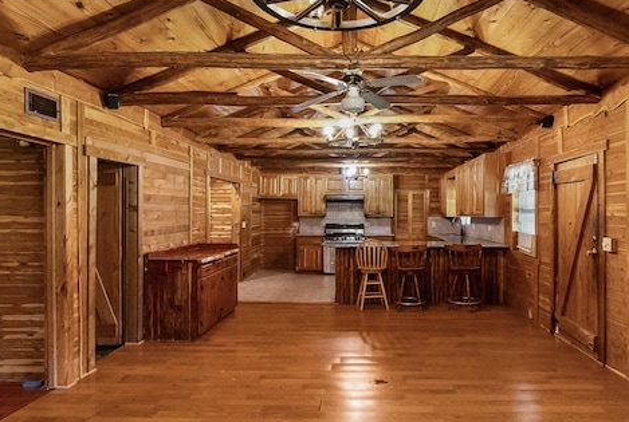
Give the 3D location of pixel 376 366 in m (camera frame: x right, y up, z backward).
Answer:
(0.57, -1.41, -3.59)

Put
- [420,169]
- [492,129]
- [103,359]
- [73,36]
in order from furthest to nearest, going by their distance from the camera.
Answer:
[420,169] → [492,129] → [103,359] → [73,36]

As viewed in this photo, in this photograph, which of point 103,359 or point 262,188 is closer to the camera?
point 103,359

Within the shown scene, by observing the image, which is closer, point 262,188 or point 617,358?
point 617,358

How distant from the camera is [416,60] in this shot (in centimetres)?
303

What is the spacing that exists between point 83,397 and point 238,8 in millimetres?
3125

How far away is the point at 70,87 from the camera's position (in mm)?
3552

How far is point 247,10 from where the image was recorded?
3130mm

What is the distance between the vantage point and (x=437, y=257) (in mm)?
6079

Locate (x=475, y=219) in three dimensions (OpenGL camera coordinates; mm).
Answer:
(3284, -167, -7959)

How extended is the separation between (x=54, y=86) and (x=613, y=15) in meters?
4.14

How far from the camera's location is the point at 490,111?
5.18 metres

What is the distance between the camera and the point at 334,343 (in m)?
4.25

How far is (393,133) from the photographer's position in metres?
7.25

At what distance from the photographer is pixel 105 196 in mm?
4466

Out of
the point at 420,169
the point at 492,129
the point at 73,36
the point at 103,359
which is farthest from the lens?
the point at 420,169

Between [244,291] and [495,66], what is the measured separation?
5.53 m

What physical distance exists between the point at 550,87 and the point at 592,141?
753mm

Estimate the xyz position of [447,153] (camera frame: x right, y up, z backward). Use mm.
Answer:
(2535, 1089, -7506)

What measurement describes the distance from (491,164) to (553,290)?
2.39 metres

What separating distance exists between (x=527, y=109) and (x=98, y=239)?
494 centimetres

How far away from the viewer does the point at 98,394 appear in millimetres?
3270

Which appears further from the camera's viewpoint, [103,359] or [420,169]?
[420,169]
